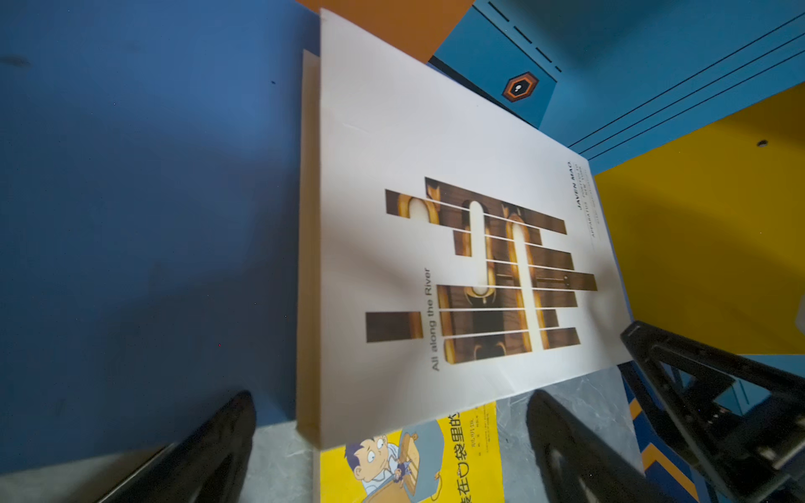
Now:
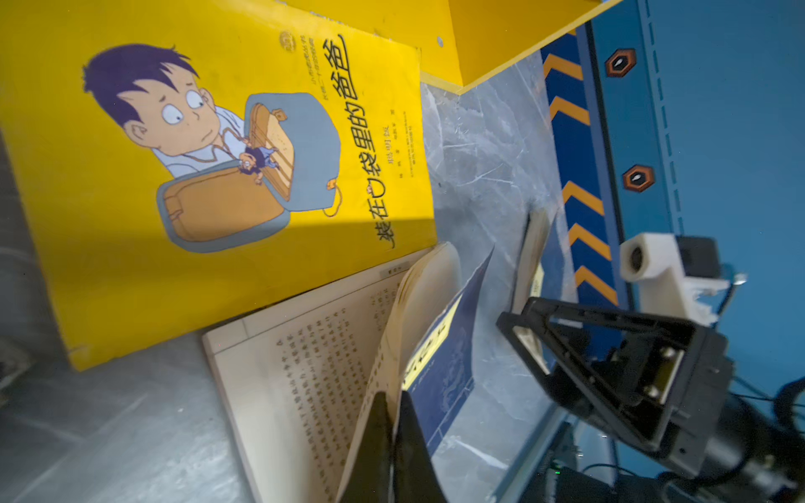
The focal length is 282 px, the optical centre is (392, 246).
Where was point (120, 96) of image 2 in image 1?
[354, 454]
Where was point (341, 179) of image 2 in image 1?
[442, 469]
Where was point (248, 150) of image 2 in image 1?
[398, 466]
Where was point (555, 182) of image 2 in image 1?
[621, 402]
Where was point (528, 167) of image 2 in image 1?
[589, 395]
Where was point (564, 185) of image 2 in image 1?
[633, 397]
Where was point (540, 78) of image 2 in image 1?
hidden
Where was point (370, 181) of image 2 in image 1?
[459, 465]
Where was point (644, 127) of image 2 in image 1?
hidden
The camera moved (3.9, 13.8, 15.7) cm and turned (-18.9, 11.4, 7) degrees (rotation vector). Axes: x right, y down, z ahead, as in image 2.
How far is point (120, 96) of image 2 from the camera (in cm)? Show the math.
Same point in image 1: (354, 454)
Lens distortion: small, but non-square pixels can throw off triangulation
Estimated depth ≈ 10.8 cm
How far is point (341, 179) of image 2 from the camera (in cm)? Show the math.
Same point in image 1: (442, 469)
Lens distortion: small, but non-square pixels can throw off triangulation
Estimated depth ≈ 17.6 cm
